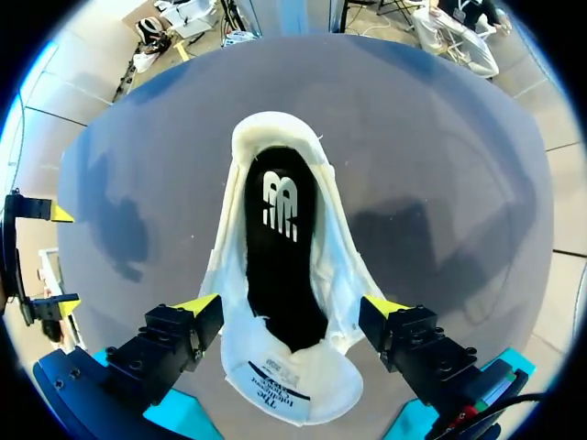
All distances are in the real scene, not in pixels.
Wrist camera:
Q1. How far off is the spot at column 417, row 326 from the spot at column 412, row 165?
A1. 19.1 cm

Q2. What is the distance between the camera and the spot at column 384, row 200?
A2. 19.4 cm, roughly.

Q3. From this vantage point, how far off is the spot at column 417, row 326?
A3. It's 6.2 cm away.

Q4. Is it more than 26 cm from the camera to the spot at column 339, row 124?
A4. no

